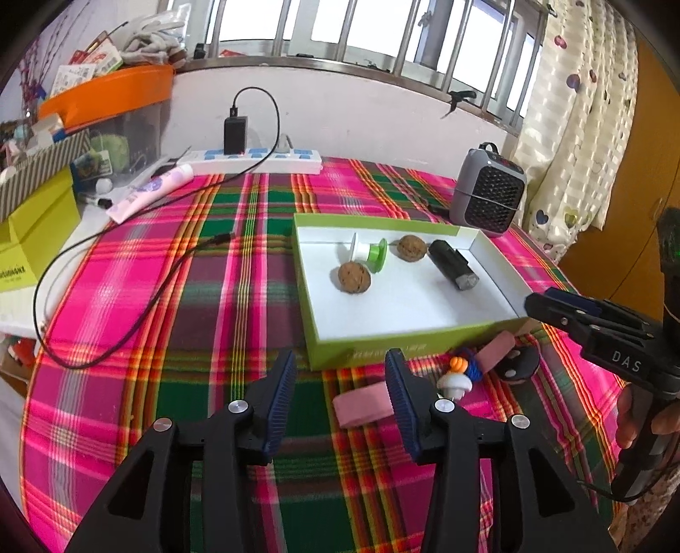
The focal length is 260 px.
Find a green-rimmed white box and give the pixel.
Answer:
(408,313)

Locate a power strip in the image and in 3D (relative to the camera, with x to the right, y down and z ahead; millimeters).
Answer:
[252, 158], at (-143, -214, 374)

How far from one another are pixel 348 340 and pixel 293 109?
535mm

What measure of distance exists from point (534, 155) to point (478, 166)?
0.51 meters

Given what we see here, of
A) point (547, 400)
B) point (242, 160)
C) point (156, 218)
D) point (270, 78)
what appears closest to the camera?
point (547, 400)

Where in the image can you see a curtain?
(574,128)

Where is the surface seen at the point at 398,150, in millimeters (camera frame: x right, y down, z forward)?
(145, -344, 576)

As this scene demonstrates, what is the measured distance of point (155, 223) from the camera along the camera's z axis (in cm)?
24.9

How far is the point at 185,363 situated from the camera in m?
0.15

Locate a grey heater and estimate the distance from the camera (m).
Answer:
(489,192), 0.317 m

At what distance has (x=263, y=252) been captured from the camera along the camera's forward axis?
24.4 cm

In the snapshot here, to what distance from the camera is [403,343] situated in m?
0.16

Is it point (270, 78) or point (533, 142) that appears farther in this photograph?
point (533, 142)

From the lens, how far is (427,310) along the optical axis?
0.747 ft

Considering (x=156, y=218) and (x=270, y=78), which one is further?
(x=270, y=78)

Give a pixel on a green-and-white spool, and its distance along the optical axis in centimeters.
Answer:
(371,254), 23.6 centimeters

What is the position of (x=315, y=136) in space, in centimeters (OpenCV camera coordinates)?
(-5.6, -34.4, 51.8)

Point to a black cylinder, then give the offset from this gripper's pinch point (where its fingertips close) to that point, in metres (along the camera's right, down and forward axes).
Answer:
[453, 270], offset (0.120, -0.054, 0.127)

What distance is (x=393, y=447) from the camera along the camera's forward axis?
138mm

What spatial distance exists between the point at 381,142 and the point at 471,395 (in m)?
0.58

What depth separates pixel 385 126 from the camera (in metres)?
0.53

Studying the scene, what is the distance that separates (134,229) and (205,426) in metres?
0.28

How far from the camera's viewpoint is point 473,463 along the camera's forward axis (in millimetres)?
49
